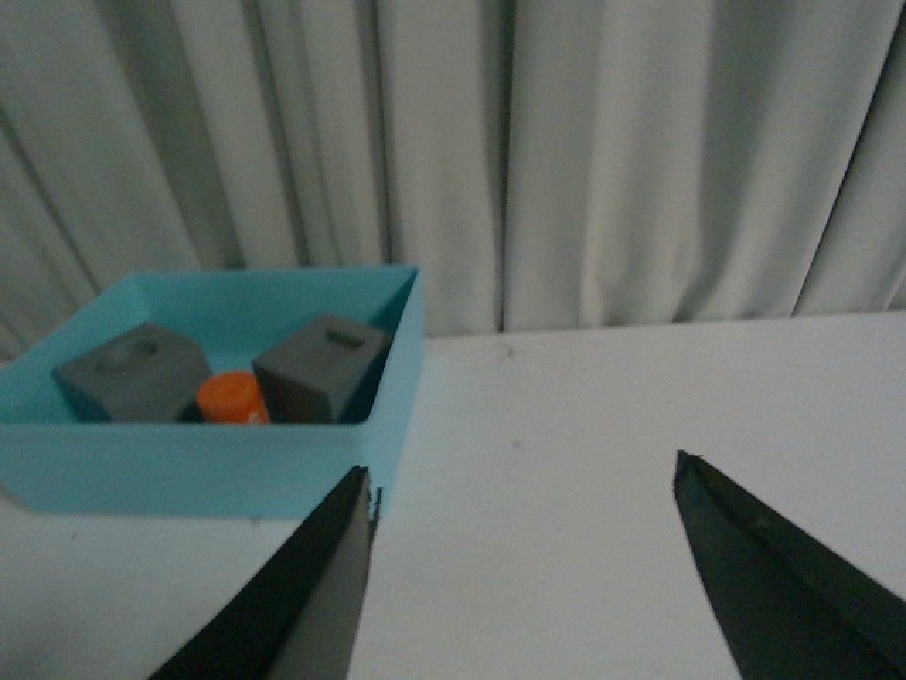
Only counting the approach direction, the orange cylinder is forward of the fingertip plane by 287 millimeters.
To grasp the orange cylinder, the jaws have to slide left.
